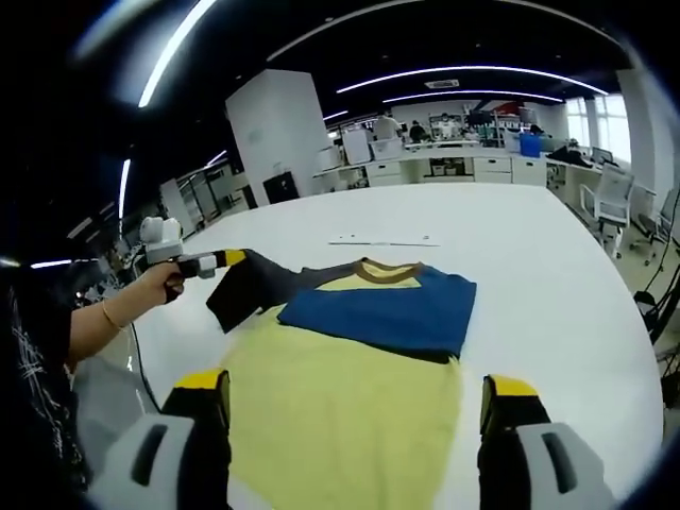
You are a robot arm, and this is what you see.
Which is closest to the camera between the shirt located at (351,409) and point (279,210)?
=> shirt located at (351,409)
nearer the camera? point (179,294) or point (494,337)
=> point (494,337)
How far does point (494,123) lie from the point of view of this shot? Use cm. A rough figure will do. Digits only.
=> 375
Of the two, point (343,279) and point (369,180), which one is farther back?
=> point (369,180)
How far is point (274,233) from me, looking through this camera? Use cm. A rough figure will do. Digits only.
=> 85
